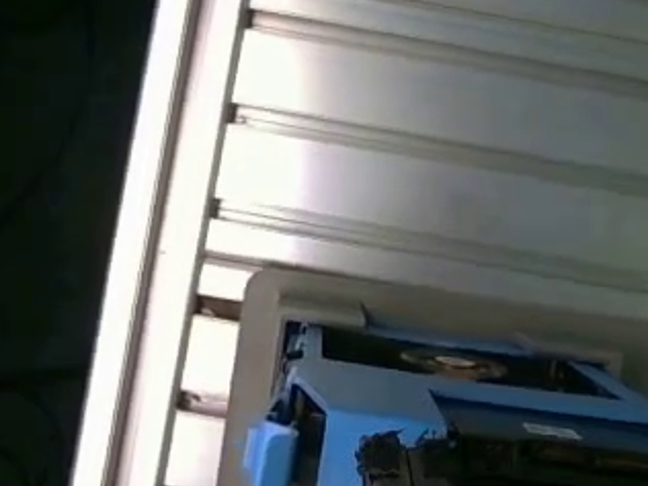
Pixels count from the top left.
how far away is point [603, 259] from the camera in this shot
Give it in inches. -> 13.1in
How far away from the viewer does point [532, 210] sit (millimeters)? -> 331mm
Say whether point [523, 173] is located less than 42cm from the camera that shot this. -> yes
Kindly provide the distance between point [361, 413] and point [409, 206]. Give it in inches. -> 6.4in
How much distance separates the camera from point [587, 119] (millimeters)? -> 329mm
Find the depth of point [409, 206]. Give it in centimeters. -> 33.1cm
